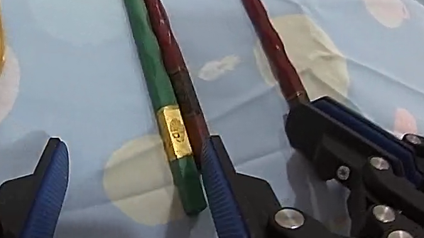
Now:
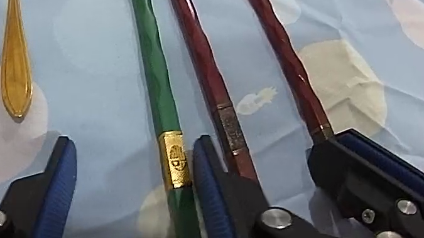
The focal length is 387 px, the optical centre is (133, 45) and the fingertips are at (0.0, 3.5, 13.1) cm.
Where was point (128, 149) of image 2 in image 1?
[99, 109]
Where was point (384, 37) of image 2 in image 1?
[347, 14]
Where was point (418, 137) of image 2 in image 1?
[382, 108]
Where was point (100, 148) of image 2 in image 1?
[71, 108]
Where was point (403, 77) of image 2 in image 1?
[366, 52]
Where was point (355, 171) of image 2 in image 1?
[331, 134]
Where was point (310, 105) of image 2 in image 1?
[287, 74]
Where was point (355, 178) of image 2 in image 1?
[331, 139]
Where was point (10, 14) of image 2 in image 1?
out of view
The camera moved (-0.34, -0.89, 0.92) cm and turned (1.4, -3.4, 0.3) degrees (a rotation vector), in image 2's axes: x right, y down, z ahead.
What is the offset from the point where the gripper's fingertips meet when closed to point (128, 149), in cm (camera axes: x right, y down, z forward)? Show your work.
In image 1: (99, 109)
Lens distortion: small
Corrected for the turn = (99, 109) rotated by (-1.4, 3.4, -0.3) degrees = (122, 119)
Shift in y = 119 - 149 = -30 px
Pixels from centre = 119 - 45 = 74 px
Depth = (focal length · move down - pixels from centre · move ahead) / shift = (387 · (-0.89) - 74 · 0.92) / (-30) = (-344.43 - 68.08) / (-30) = -412.51 / (-30) = 13.8 cm
Right of the camera = (x - centre x) · depth / focal length = (128 - 133) · 13.8 / 387 = -0.2 cm
Down from the camera = (y - centre y) · depth / focal length = (149 - 45) · 13.8 / 387 = 3.7 cm
From the fingertips = (right, down, depth) - fingertips = (-0.2, 3.7, 13.8) - (0.0, 3.5, 13.1) = (-0.2, 0.2, 0.7) cm
Is that point where the fingertips would close? maybe
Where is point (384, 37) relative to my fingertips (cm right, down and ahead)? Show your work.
In image 1: (347, 14)
Lens distortion: too large to triangulate
Depth ≈ 18.0 cm
Right of the camera ≈ 13.8 cm
Down from the camera ≈ -0.4 cm
From the fingertips = (right, down, depth) - fingertips = (13.8, -0.4, 18.0) - (0.0, 3.5, 13.1) = (13.8, -3.9, 4.9) cm
Is that point where the fingertips would close? no
